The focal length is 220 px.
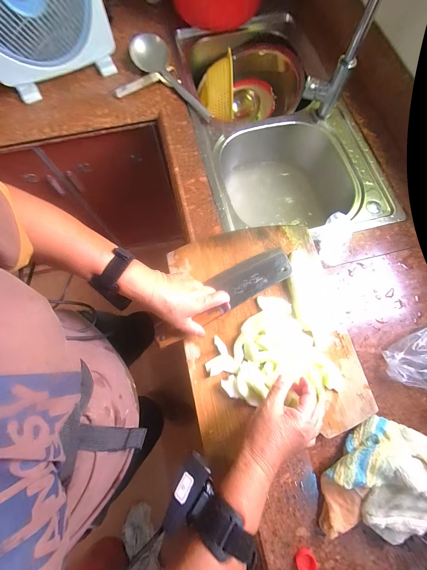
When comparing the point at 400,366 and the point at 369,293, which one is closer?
the point at 400,366

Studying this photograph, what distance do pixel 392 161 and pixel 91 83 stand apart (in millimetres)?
801

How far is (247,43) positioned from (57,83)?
574mm

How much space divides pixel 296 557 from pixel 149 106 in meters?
0.954

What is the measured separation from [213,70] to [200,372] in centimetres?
84.8

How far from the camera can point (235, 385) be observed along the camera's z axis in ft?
1.208

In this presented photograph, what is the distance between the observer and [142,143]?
655mm

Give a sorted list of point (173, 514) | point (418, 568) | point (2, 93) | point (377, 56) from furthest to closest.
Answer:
point (2, 93), point (377, 56), point (418, 568), point (173, 514)

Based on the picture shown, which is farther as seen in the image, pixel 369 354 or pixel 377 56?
pixel 377 56

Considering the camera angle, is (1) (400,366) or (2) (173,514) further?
(1) (400,366)

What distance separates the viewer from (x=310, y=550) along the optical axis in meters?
0.337

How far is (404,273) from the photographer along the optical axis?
457 millimetres

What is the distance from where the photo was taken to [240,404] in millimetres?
369

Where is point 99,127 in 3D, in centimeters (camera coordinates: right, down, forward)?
(-29.0, -40.1, 57.0)

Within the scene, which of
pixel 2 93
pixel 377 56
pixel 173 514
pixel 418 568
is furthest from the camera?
pixel 2 93

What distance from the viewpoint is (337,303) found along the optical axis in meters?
0.435

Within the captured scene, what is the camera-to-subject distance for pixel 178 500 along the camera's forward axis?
247 mm

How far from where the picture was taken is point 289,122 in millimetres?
587

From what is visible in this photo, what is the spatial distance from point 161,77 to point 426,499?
3.213 feet

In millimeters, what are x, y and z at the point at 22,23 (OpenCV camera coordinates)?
(-404, -553, 474)

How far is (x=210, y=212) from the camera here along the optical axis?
50.5 cm

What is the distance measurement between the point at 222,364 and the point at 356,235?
1.290 ft

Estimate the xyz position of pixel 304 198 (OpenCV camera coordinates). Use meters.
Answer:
(0.263, -0.251, 0.649)
